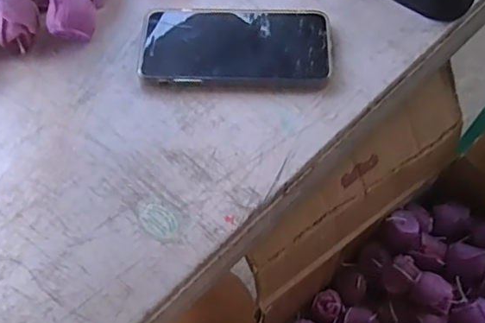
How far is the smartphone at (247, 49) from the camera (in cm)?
45.1
